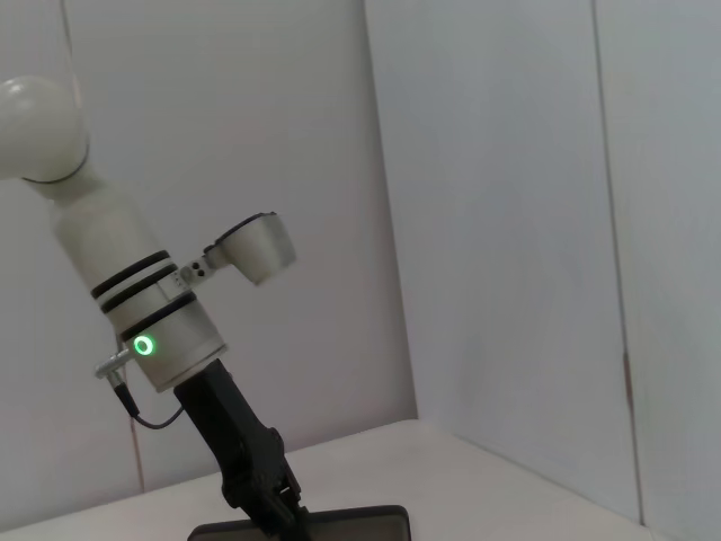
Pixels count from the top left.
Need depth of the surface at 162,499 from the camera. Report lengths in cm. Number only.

75.4

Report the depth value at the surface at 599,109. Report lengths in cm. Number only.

53.3

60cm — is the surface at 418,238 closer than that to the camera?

nope

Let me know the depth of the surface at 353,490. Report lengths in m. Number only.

0.722

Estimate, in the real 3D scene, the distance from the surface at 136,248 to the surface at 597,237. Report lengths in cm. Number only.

36.1

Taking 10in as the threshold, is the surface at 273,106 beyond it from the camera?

yep

